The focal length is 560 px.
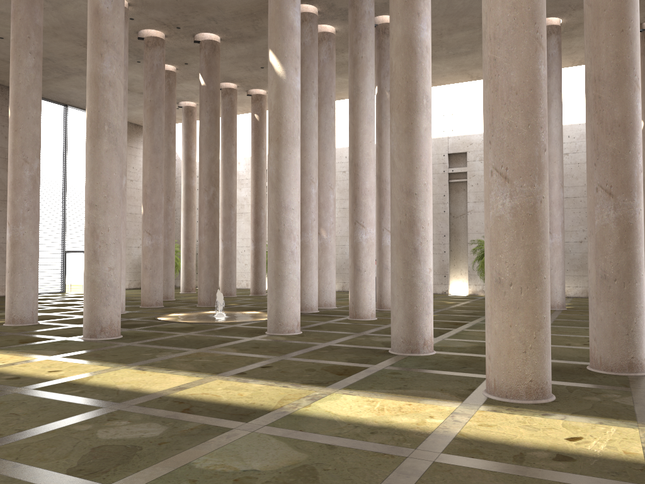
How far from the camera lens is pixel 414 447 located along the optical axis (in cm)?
517

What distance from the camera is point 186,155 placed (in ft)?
101

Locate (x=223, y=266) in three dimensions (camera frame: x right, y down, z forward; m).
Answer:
(-4.82, 1.18, 27.29)

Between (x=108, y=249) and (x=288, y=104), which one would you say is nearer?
(x=108, y=249)

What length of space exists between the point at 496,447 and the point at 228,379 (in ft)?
13.8

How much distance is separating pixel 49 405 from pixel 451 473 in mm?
4828

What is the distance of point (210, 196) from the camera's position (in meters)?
21.4

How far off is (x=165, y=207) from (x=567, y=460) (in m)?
22.2

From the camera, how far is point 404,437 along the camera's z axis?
18.0ft

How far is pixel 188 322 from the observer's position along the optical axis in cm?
1562

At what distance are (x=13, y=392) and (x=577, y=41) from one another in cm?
2293

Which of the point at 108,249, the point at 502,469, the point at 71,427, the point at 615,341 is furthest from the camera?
the point at 108,249

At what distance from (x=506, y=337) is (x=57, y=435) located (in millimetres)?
5160

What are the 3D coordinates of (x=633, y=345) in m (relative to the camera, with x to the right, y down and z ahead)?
(4.72, 1.56, 8.48)

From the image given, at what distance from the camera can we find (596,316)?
8.77 metres

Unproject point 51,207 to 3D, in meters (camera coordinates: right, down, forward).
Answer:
(-14.77, -1.91, 30.50)

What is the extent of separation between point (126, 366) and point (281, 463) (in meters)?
5.26

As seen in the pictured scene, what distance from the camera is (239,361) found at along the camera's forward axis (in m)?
9.64

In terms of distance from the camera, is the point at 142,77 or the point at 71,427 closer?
the point at 71,427

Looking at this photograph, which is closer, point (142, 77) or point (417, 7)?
point (417, 7)

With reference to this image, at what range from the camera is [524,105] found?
694 cm

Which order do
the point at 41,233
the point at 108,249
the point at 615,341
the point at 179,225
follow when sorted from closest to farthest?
the point at 615,341 → the point at 108,249 → the point at 41,233 → the point at 179,225

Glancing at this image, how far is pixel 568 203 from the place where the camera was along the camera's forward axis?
87.1 feet
